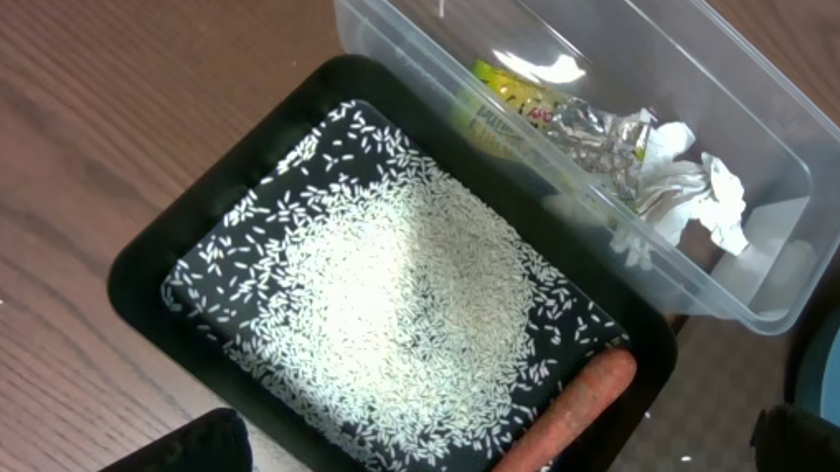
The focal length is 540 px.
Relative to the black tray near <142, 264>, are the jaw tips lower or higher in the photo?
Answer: lower
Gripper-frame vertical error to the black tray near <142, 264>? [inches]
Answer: down 2.3
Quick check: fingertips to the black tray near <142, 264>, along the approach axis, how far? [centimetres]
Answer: 17.4
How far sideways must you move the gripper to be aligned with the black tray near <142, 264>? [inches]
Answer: left 7.3
